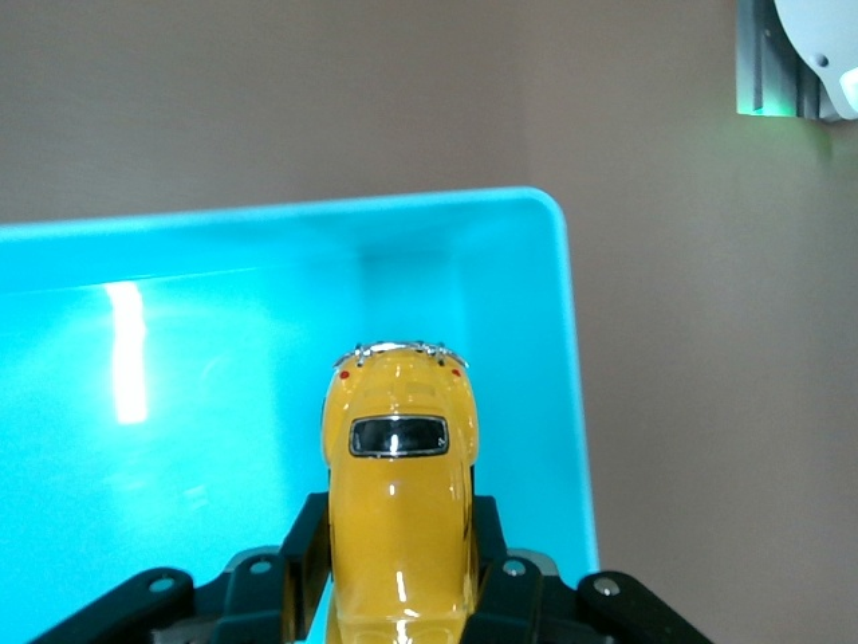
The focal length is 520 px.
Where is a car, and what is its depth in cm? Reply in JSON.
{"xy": [400, 432], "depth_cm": 13.4}
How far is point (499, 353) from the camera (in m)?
0.26
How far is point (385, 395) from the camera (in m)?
0.14
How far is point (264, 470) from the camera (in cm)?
25.9
